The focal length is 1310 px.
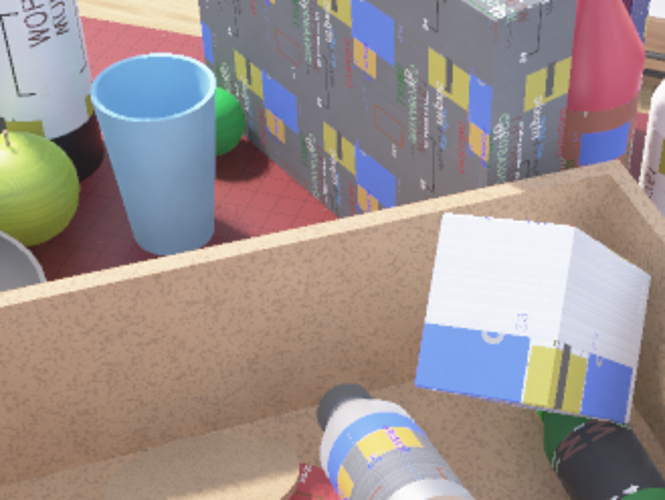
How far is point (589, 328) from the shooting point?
1.838ft

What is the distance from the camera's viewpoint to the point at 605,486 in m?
0.613

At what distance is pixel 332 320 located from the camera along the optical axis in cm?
68.0

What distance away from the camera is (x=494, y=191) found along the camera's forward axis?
2.185ft

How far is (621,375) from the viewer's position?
61.3 centimetres

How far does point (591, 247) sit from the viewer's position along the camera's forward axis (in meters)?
0.551

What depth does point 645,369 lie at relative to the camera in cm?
68.2

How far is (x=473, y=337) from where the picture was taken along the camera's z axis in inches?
21.30

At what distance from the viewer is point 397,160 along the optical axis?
75.2 cm
